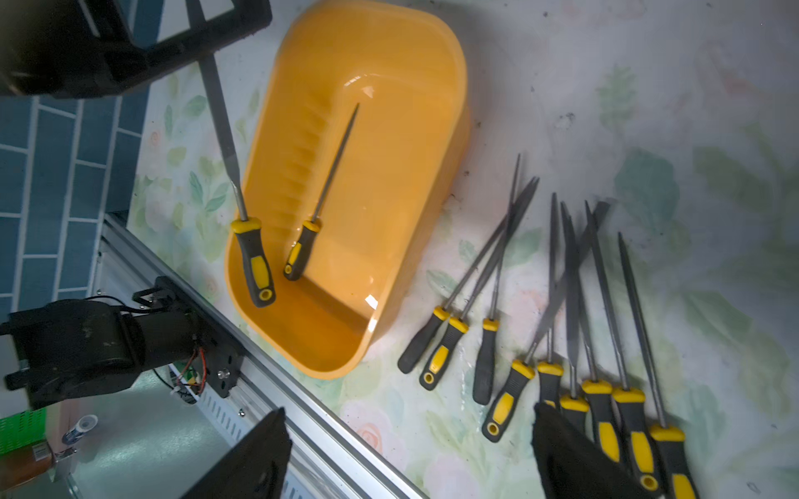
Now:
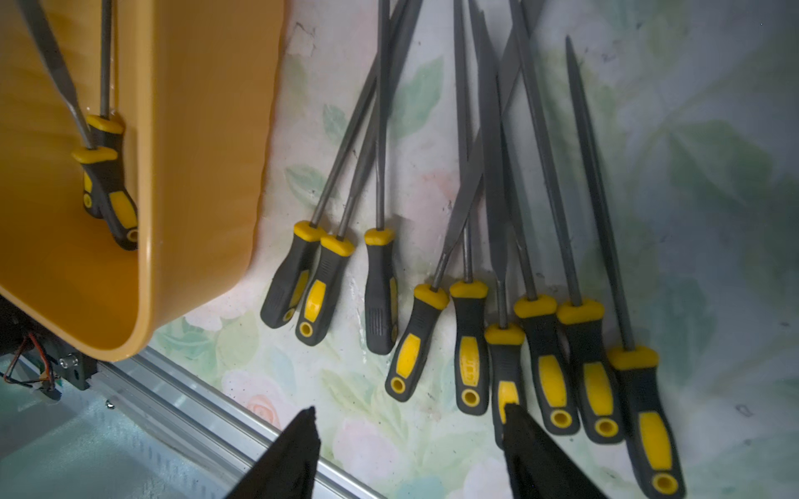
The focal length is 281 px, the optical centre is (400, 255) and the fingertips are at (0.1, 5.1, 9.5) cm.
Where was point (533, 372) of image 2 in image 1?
[594, 433]
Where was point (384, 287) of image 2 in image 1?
[491, 357]
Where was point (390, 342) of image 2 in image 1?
[489, 396]
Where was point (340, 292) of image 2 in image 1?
[452, 355]
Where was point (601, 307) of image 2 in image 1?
[643, 394]
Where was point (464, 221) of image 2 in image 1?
[550, 323]
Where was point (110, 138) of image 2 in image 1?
[312, 234]
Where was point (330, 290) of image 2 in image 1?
[449, 353]
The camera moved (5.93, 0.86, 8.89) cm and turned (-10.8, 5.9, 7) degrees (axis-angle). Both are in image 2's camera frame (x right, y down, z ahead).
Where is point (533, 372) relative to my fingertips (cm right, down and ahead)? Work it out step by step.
Same point in image 1: (594, 433)
Lens distortion: small, but non-square pixels can throw off triangulation
Depth ~ 12.5 cm
Right of the camera ~ 5.9 cm
Down from the camera ~ 4.9 cm
From the fingertips = (right, down, depth) - fingertips = (5.9, 4.9, 12.5) - (0.1, 5.1, 9.5) = (5.8, -0.2, 3.0) cm
If I closed now, would that point be between the fingertips? no
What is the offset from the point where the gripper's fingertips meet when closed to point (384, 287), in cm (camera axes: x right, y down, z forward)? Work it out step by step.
Same point in image 1: (491, 357)
Lens distortion: small
Without the rotation = (491, 357) rotated by (10.8, -5.9, -7) degrees = (464, 289)
Disparity in x = 464 - 384 = 80 px
Pixels from centre = 464 - 400 = 64 px
Depth = (focal length * move right - pixels from centre * move ahead) / disparity = (281 * 5.93 - 64 * 8.89) / 80 = (1666.33 - 568.96) / 80 = 1097.37 / 80 = 13.7 cm
Right of the camera = (x - centre x) * depth / focal length = (384 - 400) * 13.7 / 281 = -0.8 cm
Down from the camera = (y - centre y) * depth / focal length = (287 - 255) * 13.7 / 281 = 1.6 cm
From the fingertips = (right, down, depth) - fingertips = (-0.8, 1.6, 13.7) - (0.1, 5.1, 9.5) = (-0.9, -3.5, 4.2) cm
If I closed now, would that point be between the fingertips? no
